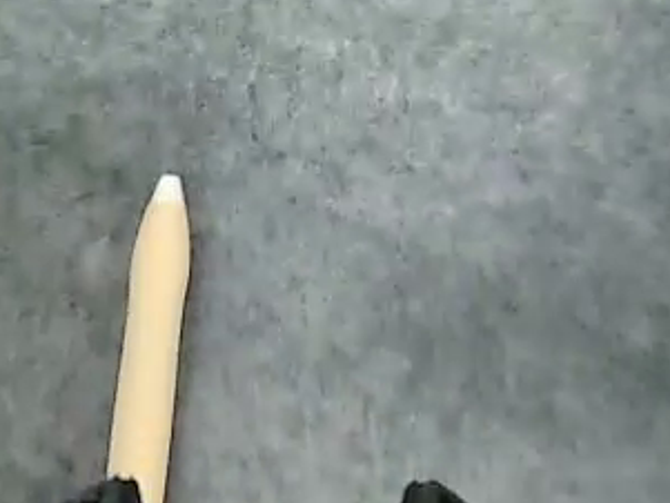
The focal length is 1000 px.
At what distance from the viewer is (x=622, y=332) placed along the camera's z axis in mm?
193

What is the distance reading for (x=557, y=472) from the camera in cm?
18.7

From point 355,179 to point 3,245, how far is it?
72 millimetres

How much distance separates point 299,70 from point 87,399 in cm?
7.8

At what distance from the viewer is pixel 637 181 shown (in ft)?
0.652

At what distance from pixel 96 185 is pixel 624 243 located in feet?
0.338

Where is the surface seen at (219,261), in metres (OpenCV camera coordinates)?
(-0.023, 0.002, 0.198)

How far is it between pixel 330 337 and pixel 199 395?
0.028 m

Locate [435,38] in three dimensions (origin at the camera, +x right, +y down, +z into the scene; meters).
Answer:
(0.019, -0.041, 0.206)

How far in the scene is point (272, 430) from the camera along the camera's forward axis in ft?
0.624

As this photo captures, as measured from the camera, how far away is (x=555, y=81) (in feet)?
0.667

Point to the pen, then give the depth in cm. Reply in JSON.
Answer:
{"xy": [145, 337], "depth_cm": 18.7}

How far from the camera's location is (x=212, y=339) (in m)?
0.194

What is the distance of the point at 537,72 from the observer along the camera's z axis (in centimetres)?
20.4

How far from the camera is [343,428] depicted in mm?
190
